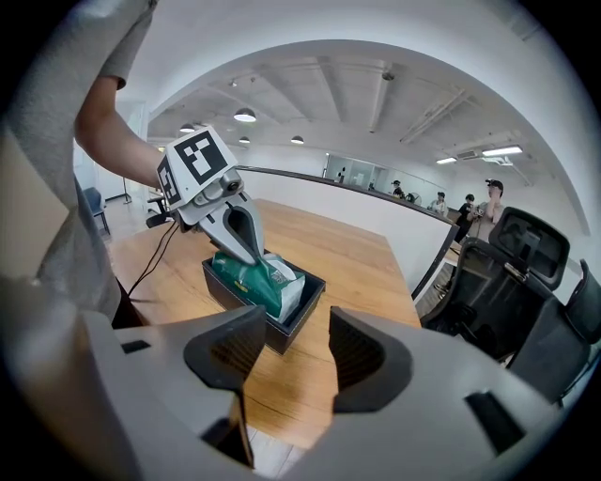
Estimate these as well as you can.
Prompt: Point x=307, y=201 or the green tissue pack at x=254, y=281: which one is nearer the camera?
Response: green tissue pack at x=254, y=281

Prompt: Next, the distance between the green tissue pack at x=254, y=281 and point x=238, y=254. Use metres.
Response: 0.05

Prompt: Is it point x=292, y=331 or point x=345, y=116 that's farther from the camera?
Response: point x=345, y=116

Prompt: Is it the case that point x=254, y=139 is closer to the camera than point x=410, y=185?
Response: No.

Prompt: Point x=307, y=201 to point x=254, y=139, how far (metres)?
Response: 7.00

